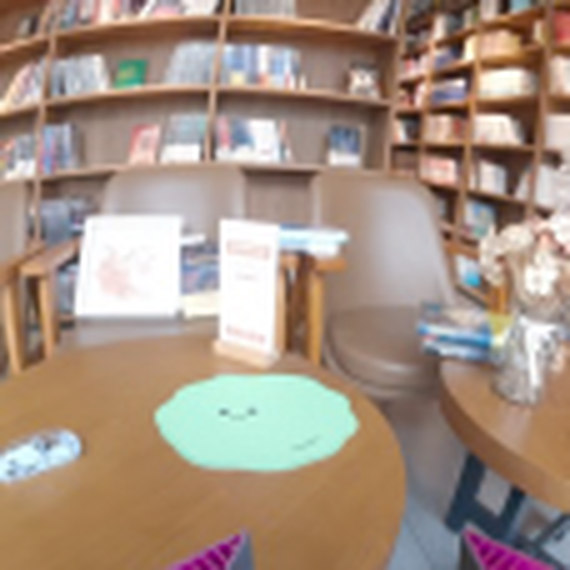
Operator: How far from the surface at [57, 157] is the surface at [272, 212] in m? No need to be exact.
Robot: 1.2m
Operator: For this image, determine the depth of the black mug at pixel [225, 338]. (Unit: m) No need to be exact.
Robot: no black mug visible
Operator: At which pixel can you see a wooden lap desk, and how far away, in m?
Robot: not in the image
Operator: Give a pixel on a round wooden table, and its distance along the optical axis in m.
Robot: [102, 532], 0.3m
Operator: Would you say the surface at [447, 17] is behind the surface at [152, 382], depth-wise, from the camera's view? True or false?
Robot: true
